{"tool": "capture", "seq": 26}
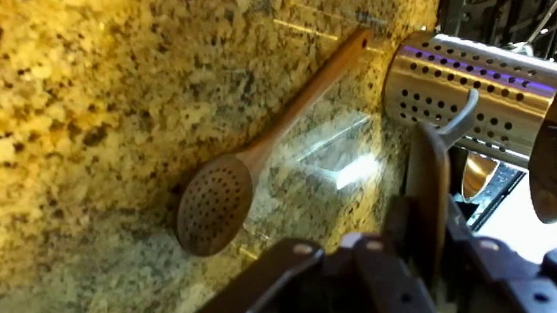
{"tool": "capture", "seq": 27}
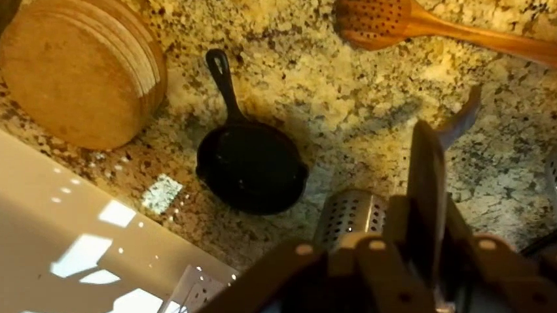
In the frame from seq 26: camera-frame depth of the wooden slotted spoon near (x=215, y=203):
38.4 cm
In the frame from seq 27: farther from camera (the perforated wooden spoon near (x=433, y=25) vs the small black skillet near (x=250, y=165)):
the small black skillet
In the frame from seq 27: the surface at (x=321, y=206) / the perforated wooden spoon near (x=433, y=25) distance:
32.0 cm
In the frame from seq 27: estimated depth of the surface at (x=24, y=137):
65.8 cm
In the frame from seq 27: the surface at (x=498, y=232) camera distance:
65.6 cm
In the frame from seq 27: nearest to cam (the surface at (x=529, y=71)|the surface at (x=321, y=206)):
the surface at (x=529, y=71)
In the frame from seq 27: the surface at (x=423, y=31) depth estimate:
52.1 cm
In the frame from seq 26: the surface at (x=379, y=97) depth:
56.2 cm
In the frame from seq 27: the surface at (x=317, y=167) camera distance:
68.3 cm
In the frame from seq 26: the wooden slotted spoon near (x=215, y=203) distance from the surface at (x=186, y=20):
14.0 cm
